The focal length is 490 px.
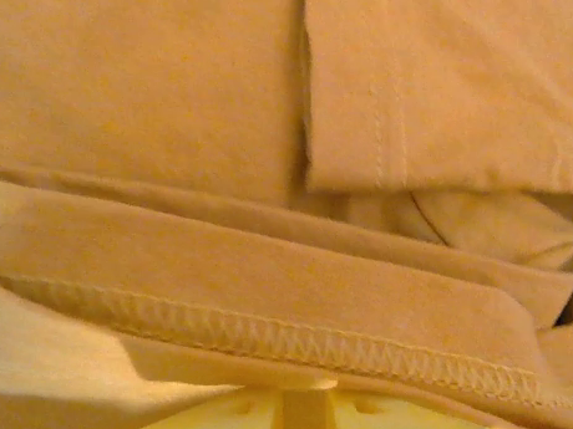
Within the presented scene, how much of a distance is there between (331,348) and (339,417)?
16 millimetres

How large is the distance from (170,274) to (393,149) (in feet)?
0.19

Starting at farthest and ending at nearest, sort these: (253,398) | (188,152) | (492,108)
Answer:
(492,108)
(188,152)
(253,398)

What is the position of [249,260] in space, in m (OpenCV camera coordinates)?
(-0.007, 0.009, 0.096)

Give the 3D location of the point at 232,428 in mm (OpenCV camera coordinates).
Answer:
(-9, 34, 77)

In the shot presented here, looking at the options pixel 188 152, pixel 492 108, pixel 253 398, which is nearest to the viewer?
pixel 253 398

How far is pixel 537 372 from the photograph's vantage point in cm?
10.8

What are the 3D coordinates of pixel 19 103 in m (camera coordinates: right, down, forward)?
(-0.054, -0.022, 0.100)

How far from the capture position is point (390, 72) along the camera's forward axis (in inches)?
4.42

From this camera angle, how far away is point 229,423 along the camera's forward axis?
0.261 feet

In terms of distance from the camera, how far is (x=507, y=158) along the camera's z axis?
125 millimetres

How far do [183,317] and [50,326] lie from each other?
23 mm

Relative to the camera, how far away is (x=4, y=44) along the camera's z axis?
0.10 meters

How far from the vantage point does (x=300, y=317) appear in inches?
3.74

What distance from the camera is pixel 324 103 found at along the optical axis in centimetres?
11.2

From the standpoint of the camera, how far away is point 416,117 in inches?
4.70

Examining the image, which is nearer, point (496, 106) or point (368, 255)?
point (368, 255)

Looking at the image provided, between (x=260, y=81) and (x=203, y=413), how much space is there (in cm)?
7.1

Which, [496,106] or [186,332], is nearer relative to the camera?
[186,332]

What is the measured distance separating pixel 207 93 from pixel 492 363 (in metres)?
0.09

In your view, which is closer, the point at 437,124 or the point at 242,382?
the point at 242,382

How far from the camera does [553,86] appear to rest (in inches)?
5.44

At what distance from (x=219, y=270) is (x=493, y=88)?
0.09m
